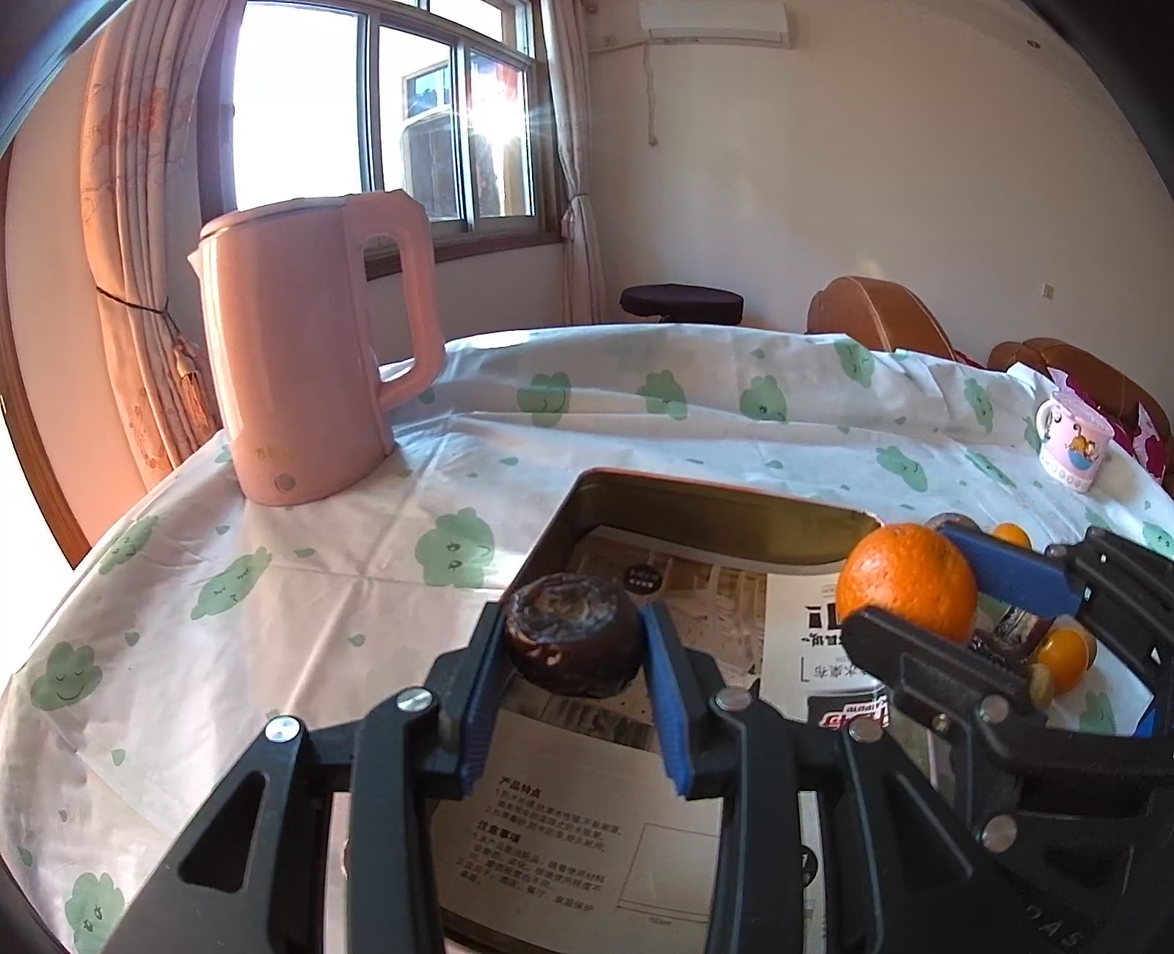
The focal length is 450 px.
Subtracting the camera distance of the pink kettle from that of the dark wrinkled fruit seen at (x=572, y=630), is the result negative or positive?
Answer: negative
Suppose the pink kettle gets packed so it sits right over the dark wrinkled fruit seen at (x=572, y=630). In the photo, does the pink kettle move left or right?
Answer: right
In a Ken Burns effect going from the dark wrinkled fruit seen at (x=572, y=630) to the pink kettle, does the view drift left or right?
Answer: left
If a claw at its widest opening fit the pink kettle with no room to spare, could it pick up the dark wrinkled fruit seen at (x=572, y=630)?
Answer: yes
Which would take more copies to span the length of a table: the dark wrinkled fruit seen at (x=572, y=630) or the pink kettle?
Answer: the dark wrinkled fruit
If you read the image row by row starting at the top edge, which of the pink kettle or the dark wrinkled fruit seen at (x=572, y=630) comes up first?
Answer: the pink kettle
